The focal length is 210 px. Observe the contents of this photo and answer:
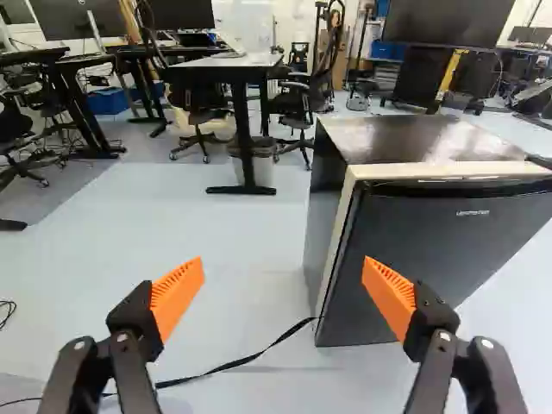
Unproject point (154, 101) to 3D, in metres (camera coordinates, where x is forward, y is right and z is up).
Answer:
(2.612, -1.668, 1.472)

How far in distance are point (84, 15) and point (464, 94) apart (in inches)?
199.67

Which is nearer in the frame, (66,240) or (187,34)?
(66,240)

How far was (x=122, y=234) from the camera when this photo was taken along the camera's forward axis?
4.491 ft

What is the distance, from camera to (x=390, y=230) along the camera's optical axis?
41.7 centimetres

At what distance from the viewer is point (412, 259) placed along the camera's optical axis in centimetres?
48.5

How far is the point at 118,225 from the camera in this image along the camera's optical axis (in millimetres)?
1433

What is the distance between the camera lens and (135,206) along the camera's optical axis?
1.592 meters

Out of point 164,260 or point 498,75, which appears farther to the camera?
point 498,75

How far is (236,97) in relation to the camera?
3.426 feet

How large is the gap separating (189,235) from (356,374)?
1173mm

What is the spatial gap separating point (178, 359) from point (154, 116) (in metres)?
3.697

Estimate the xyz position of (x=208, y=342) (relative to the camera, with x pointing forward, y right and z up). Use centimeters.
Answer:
(88.2, -33.0, -54.8)

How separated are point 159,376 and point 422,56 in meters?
4.777

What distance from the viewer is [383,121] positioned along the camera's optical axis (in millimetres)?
600

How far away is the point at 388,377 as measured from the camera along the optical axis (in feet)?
2.581

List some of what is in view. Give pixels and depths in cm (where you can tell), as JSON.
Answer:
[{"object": "black cable", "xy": [233, 364]}, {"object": "dark door", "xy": [441, 250], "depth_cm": 47.0}]

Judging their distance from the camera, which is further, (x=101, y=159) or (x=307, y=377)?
(x=101, y=159)
